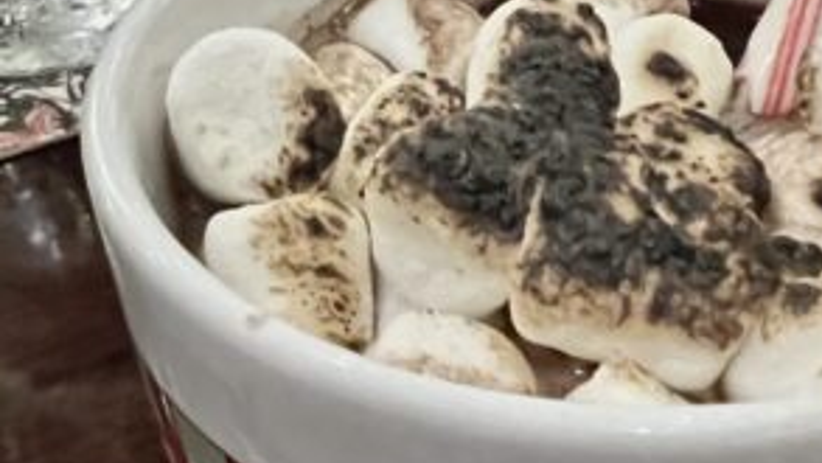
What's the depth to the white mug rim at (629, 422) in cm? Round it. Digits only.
19
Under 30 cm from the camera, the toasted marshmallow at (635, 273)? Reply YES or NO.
YES
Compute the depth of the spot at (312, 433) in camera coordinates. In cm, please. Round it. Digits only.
19
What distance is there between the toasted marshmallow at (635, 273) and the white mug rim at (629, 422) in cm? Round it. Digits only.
2
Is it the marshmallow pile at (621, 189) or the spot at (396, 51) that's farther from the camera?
spot at (396, 51)
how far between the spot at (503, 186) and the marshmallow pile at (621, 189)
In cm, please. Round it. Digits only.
1
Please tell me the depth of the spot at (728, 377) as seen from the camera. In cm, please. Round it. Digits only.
21
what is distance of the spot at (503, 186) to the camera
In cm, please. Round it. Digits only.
21
